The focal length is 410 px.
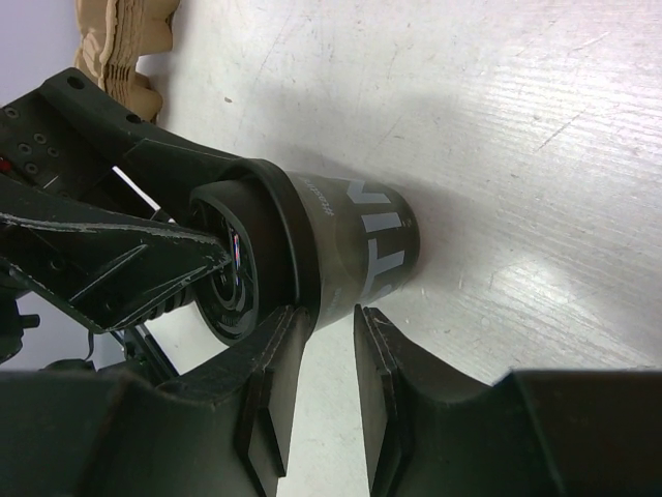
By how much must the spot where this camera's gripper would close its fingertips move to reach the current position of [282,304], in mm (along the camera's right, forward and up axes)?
(-14, 0, -2)

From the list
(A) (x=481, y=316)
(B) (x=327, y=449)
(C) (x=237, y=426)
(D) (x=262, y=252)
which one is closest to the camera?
(C) (x=237, y=426)

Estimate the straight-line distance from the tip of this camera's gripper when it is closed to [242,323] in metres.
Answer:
0.041

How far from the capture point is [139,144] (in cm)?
20.6

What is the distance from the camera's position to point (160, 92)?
0.444 metres

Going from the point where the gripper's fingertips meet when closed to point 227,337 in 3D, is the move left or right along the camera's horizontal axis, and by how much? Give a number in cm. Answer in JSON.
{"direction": "left", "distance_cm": 4.2}

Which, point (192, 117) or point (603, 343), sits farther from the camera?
point (192, 117)

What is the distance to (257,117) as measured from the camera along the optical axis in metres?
0.319

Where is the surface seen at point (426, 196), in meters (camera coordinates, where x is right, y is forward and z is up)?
(0.052, 0.216, 0.027)

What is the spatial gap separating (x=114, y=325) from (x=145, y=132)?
0.323 feet

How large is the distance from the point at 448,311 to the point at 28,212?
0.643 ft

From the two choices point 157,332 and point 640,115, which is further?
point 157,332

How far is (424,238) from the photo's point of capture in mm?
221

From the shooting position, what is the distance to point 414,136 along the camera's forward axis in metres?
0.217

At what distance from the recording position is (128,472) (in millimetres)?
34

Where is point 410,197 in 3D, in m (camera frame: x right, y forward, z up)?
(0.045, 0.224, 0.027)

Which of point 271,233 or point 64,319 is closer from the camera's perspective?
point 271,233

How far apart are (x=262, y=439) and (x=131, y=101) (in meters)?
0.422

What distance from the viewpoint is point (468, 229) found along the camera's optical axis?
202 mm

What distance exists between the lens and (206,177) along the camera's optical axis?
208 mm

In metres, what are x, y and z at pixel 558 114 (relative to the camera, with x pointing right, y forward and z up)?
(0.094, 0.165, 0.054)

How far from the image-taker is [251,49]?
1.026 ft

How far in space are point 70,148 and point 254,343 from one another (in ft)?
0.574

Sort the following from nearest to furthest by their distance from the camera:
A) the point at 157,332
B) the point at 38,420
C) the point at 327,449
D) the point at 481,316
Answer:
the point at 38,420
the point at 481,316
the point at 327,449
the point at 157,332

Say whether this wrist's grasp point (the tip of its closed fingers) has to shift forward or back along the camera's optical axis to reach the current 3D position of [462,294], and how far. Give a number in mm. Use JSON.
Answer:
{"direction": "forward", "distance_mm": 59}

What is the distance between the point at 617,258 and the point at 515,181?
50mm

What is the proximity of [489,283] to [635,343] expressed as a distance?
6.1 cm
